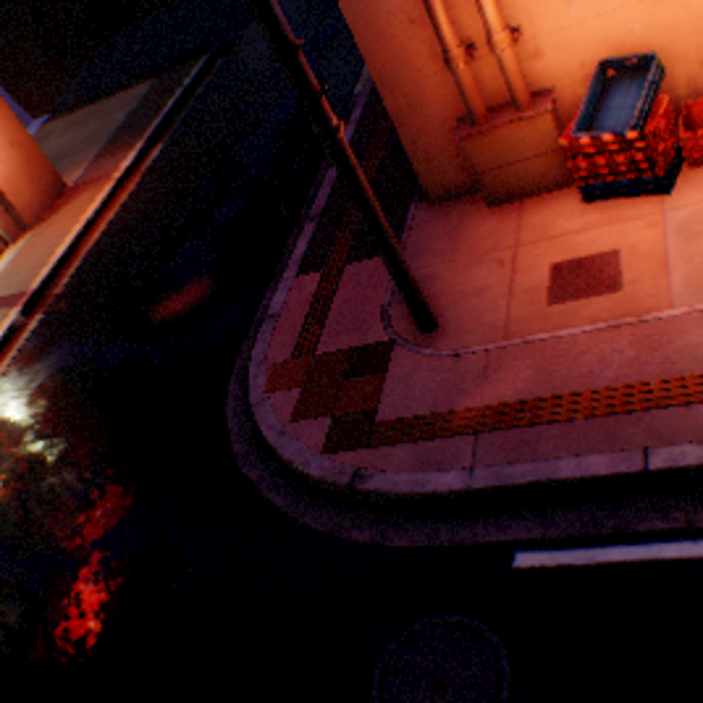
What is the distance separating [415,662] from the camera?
618cm

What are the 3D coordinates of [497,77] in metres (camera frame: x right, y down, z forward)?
(1.57, -3.00, 9.19)

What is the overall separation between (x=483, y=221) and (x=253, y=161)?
638 centimetres

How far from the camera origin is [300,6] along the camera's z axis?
21.2 m

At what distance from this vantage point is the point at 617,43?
869cm

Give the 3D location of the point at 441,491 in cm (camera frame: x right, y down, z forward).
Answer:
(73, 115, 699)

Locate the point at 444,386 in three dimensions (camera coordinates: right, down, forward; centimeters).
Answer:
(86, 32, 792)

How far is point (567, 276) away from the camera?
8329 mm

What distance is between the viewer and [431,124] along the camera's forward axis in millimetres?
9734

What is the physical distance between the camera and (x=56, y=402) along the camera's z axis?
451 inches

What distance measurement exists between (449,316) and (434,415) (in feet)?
4.62

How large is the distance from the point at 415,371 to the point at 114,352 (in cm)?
534

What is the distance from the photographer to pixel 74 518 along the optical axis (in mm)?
9285

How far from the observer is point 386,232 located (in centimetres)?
791

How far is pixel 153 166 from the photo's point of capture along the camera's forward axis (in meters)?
17.1
